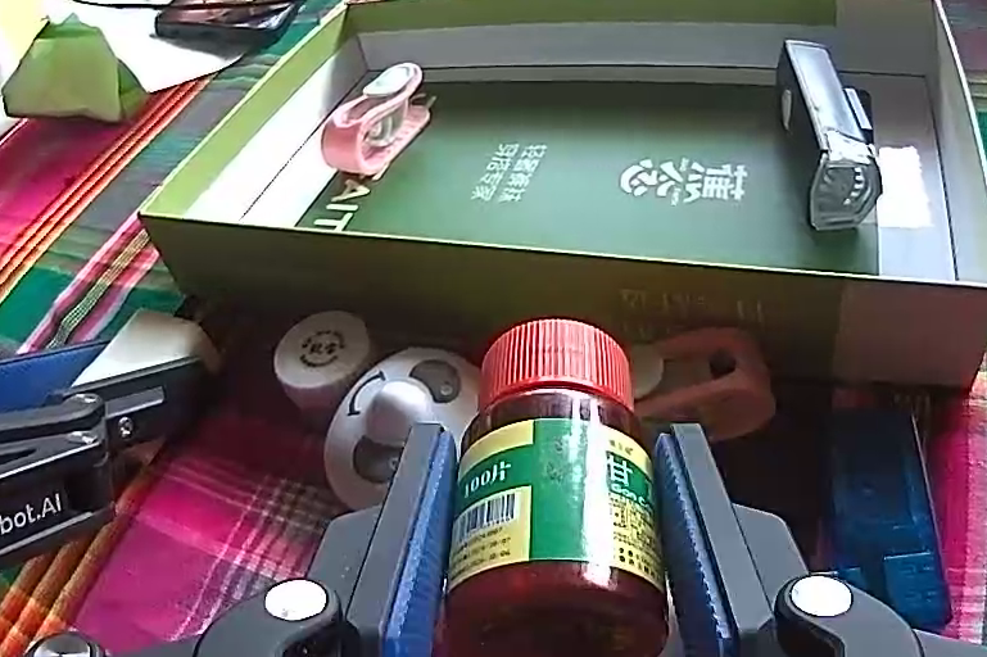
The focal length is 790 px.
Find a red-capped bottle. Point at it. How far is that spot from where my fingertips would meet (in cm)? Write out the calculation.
Where the fingertips would meet: at (553, 467), depth ≈ 12.9 cm
Red-capped bottle: at (555, 585), depth ≈ 9.1 cm
Ahead = object depth - fingertip depth = 9.1 - 12.9 = -3.8 cm
Right of the fingertips ≈ 0.0 cm
Down from the fingertips ≈ 0.5 cm
Straight-line distance = √(ahead² + right² + down²) = √((-3.8)² + 0.0² + 0.5²) = 3.8 cm
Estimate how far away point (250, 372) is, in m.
0.218
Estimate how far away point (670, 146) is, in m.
0.260
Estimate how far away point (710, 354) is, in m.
0.170
